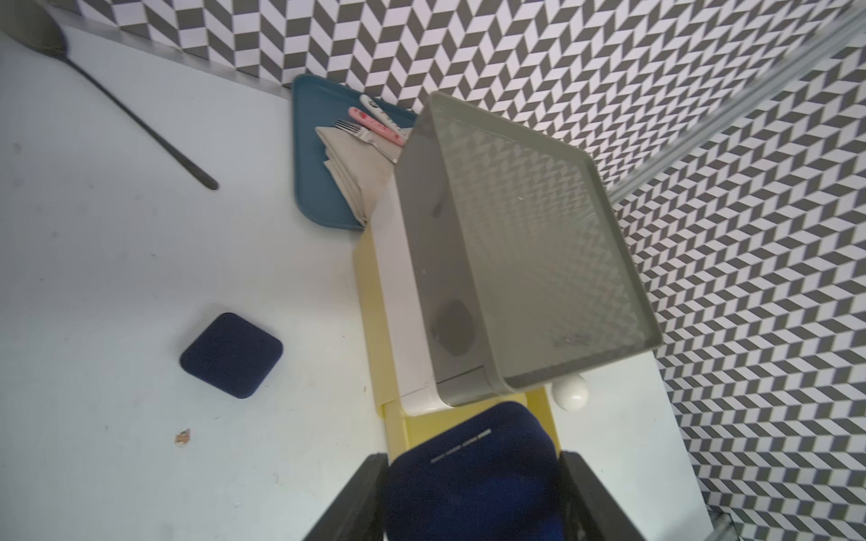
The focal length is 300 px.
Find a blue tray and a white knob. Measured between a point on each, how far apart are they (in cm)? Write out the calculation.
Blue tray: pixel (323, 100), depth ≈ 41.5 cm
White knob: pixel (569, 389), depth ≈ 24.5 cm
Offset in the image plane ≈ 42.1 cm
Depth offset = 41.5 - 24.5 = 17.0 cm
Total distance = sqrt(offset in the image plane^2 + depth offset^2) = sqrt(42.1^2 + 17.0^2) = 45.4 cm
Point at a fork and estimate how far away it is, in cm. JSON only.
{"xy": [356, 130], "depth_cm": 41.6}
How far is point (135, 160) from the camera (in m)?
0.287
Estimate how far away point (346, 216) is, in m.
0.379
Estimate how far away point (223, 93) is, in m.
0.356
